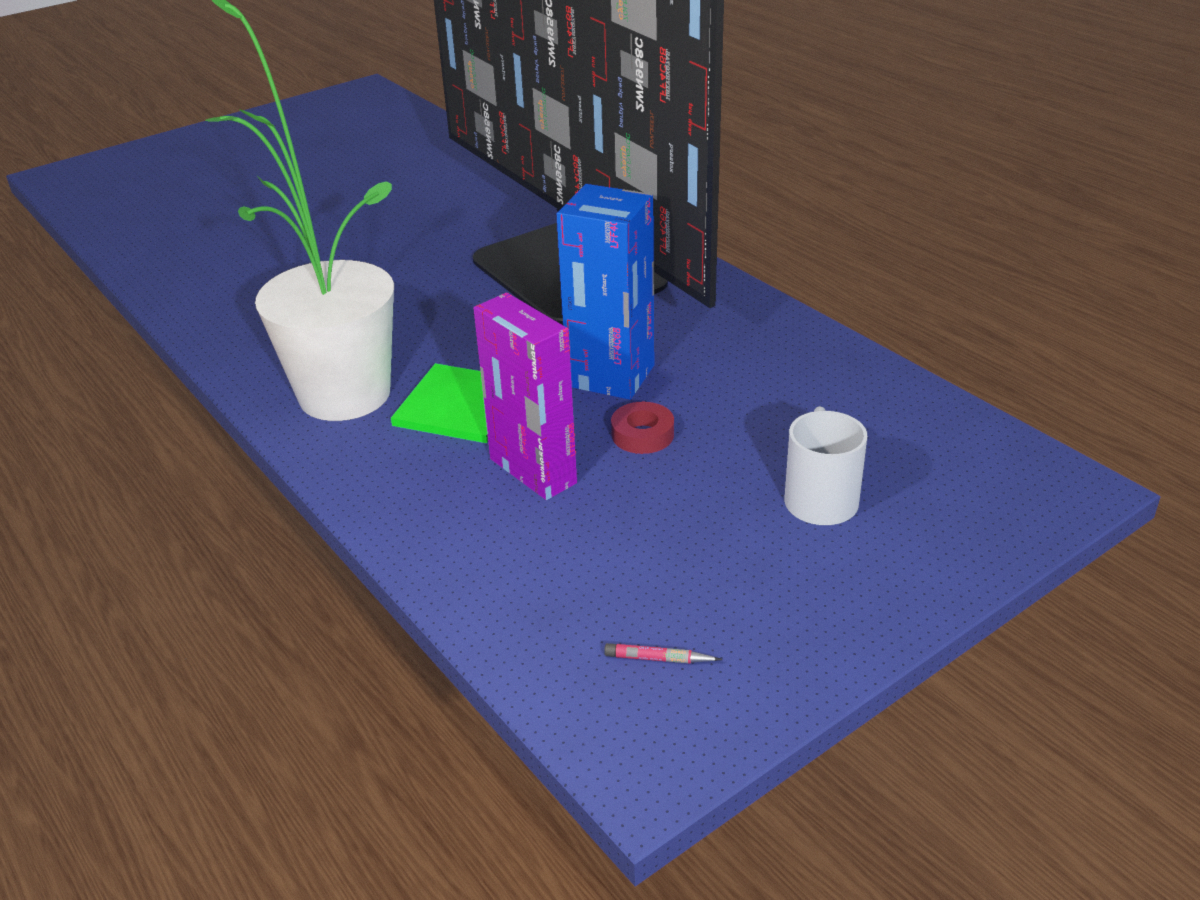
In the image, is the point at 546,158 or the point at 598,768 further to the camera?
the point at 546,158

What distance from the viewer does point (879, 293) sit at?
2.886m

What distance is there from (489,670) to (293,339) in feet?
1.363

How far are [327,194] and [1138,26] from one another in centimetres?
365.7

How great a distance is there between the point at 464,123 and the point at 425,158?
0.227 meters

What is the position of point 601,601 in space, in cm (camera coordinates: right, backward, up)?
(0.1, -104.4, -13.0)

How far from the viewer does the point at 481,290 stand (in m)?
1.483

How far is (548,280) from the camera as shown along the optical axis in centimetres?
147.7

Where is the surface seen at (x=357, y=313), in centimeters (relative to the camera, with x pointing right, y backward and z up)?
(-24.0, -120.1, 13.5)

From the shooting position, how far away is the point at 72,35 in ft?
15.204

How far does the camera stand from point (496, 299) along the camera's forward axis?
111.3 cm

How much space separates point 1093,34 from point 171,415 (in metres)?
3.431

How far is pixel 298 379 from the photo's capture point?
4.076ft

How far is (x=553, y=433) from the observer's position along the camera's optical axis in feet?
3.671

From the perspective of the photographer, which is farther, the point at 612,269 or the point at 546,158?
the point at 546,158

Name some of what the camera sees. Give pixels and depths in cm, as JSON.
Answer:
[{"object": "box", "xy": [608, 288], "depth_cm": 121.3}, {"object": "tile", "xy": [446, 404], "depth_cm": 127.3}]

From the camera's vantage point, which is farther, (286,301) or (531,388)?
(286,301)

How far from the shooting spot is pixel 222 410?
1296 millimetres
